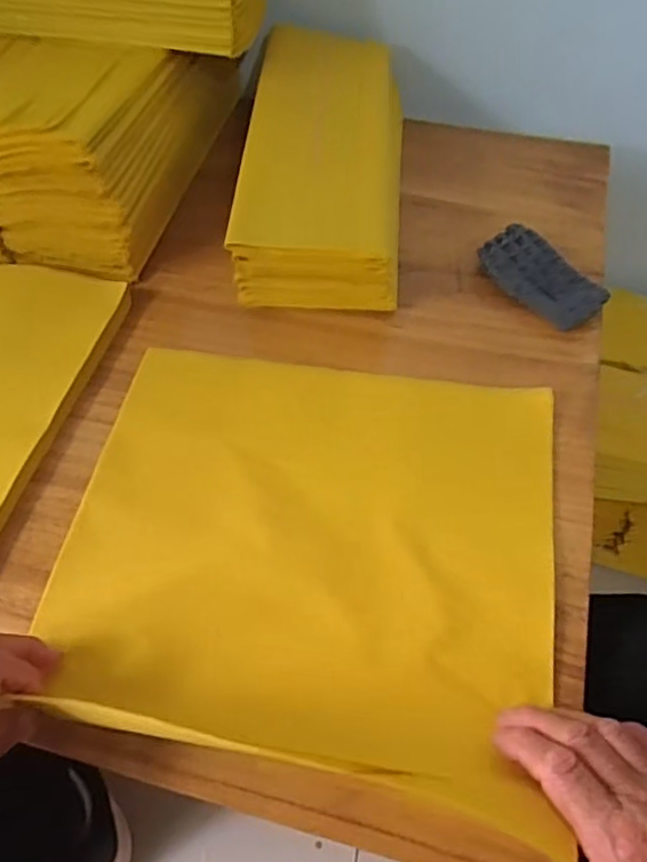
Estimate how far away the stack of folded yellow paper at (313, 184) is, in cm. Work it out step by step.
Edges: (317, 30), (309, 309)
Physical span ≈ 26.2 cm
Span in pixels = sqrt((317 - 309)^2 + (309 - 30)^2) = 279 px
Focal length ≈ 650 px
Depth = focal length * physical span / span in pixels = 650 * 26.2 / 279 = 61.0 cm
